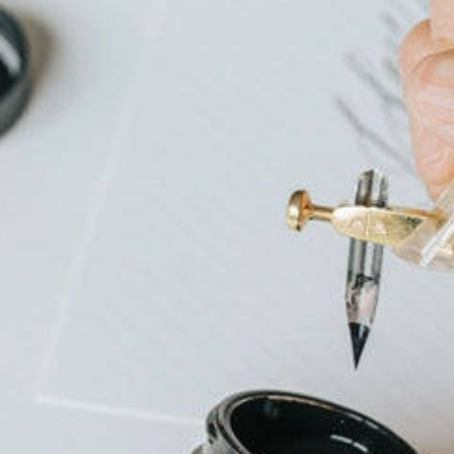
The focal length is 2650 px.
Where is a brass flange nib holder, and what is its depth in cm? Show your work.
Pixel: (359, 219)
Endpoints: (286, 212), (432, 221)
Apparent size = sqrt((432 - 286)^2 + (221 - 212)^2) = 146 px
True size: about 2.5 cm
Distance = focal length * true size / apparent size = 2650 * 2.5 / 146 = 45.4 cm
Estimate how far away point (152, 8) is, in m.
0.589
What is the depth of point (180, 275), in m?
0.546
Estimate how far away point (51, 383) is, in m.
0.525
